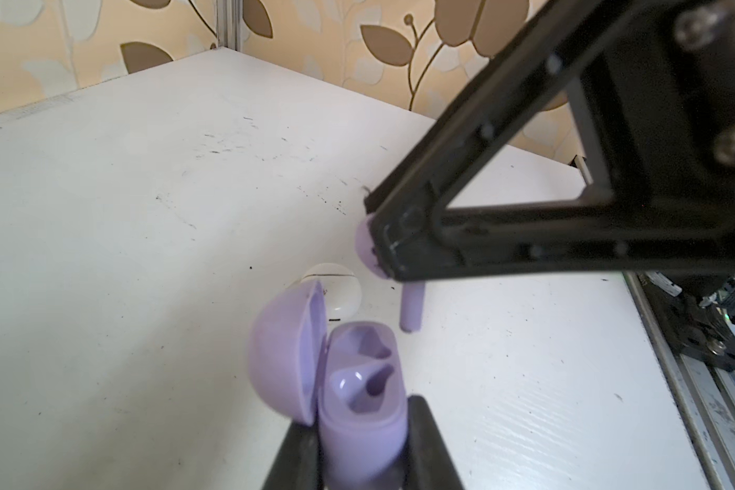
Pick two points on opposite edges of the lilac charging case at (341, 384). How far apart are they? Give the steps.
Real size ~ 4.7 cm
Opposite edges: (275, 297), (398, 458)
Size in pixels = sqrt((398 - 275)**2 + (458 - 297)**2) = 203 px
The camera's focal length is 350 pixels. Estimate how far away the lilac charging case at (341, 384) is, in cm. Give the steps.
Distance from the camera = focal length * real size / size in pixels = 350 * 4.7 / 203 = 8.1 cm
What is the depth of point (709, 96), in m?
0.063
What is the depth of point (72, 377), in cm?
20.7
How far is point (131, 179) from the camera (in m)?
0.348
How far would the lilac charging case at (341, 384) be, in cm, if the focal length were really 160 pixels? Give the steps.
Distance from the camera = focal length * real size / size in pixels = 160 * 4.7 / 203 = 3.7 cm
